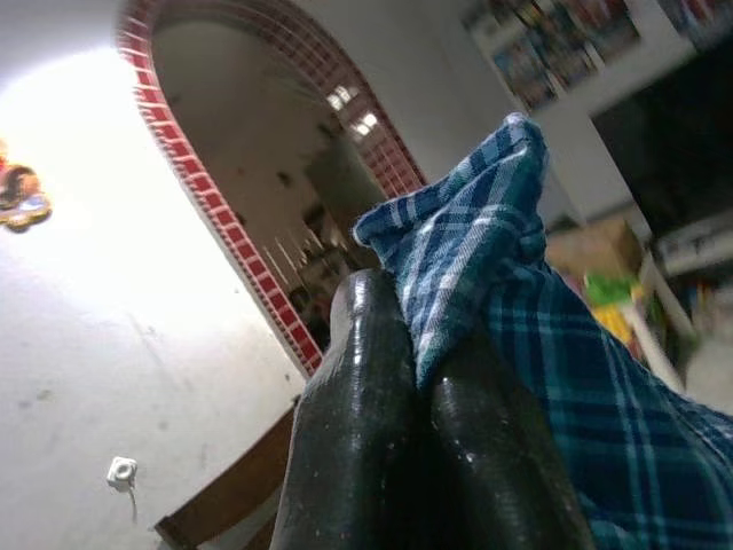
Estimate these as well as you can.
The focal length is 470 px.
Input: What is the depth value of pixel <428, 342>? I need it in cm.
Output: about 6.6 centimetres
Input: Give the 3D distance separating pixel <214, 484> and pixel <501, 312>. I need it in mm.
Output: about 1008 millimetres
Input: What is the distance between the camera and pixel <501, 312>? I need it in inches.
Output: about 3.7 inches
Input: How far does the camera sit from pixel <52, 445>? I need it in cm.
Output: about 84.0 centimetres
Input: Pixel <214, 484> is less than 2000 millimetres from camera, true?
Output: yes
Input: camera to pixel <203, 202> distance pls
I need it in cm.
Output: about 122.1 centimetres
